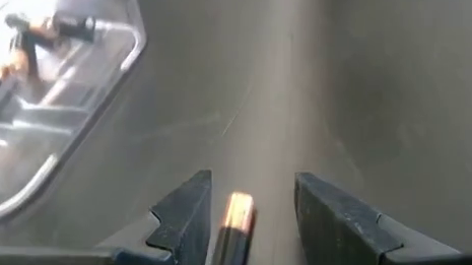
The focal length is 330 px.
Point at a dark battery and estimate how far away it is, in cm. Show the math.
Pixel: (75, 26)
Opposite edges: (52, 23), (94, 30)
Size in the image = √((94 − 52)² + (30 − 23)²) = 43 px
Physical size ≈ 3.0 cm
Depth = focal length × physical size ÷ size in the image = 330 × 3.0 ÷ 43 = 23.0 cm
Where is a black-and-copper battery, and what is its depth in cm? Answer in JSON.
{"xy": [238, 223], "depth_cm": 12.3}
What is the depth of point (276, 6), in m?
0.222
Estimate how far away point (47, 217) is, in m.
0.143
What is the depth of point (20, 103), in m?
0.197
